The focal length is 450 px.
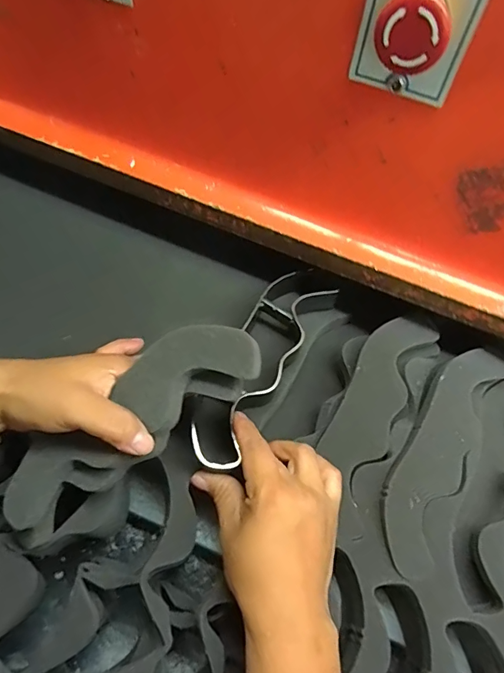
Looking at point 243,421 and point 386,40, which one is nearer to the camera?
point 386,40

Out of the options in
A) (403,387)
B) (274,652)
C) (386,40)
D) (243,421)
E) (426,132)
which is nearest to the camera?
(386,40)

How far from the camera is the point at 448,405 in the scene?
0.37m

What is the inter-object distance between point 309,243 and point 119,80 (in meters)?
0.20

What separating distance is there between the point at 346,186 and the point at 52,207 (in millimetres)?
310

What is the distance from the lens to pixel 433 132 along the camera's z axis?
0.29m

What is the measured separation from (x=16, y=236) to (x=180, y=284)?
0.18m

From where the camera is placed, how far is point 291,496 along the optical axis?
289 millimetres

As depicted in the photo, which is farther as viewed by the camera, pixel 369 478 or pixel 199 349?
pixel 369 478

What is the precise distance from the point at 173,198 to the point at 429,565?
0.36 metres

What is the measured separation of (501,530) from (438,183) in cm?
26.5

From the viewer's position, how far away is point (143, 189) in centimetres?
40.8

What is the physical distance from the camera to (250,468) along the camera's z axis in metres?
0.30

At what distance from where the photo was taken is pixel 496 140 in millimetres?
275

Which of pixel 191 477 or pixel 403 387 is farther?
pixel 403 387

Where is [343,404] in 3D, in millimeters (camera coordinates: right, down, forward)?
(77, 58, 376)

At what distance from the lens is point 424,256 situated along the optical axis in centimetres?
36.2

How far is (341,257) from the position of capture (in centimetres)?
37.4

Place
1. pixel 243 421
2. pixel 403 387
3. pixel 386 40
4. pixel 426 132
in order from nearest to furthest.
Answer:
pixel 386 40 → pixel 426 132 → pixel 243 421 → pixel 403 387

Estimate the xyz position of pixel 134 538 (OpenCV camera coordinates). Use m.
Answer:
(-0.106, 0.184, 0.409)

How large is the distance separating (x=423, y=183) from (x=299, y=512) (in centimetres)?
24.2

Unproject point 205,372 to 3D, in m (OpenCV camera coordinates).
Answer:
(-0.031, 0.024, 0.303)

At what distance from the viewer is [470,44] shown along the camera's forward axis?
24.1 cm
